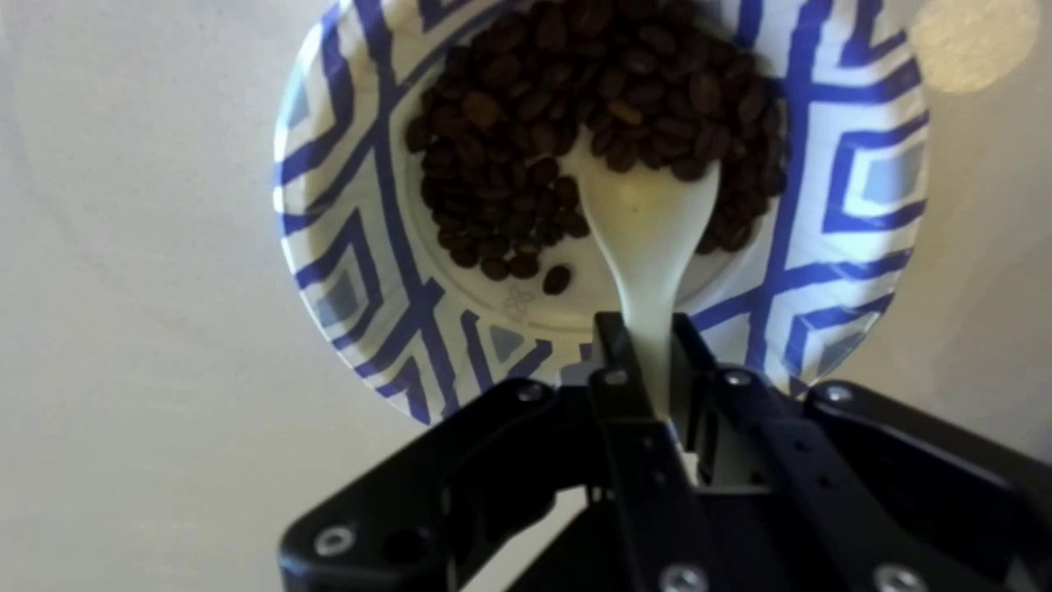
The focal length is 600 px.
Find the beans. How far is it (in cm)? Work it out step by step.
Position in the image: (509, 139)
Opposite edges: (422, 154), (780, 106)
Apparent size = sqrt((780 - 422)**2 + (154 - 106)**2) = 361 px
Physical size ~ 9.6 cm
Depth = focal length * physical size / apparent size = 600 * 9.6 / 361 = 16.0 cm
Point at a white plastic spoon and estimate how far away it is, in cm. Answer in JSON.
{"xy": [654, 217], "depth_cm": 16.3}
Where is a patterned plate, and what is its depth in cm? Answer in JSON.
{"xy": [337, 197], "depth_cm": 14.6}
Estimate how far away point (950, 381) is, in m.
0.208
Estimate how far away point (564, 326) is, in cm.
19.5
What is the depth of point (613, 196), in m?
0.166
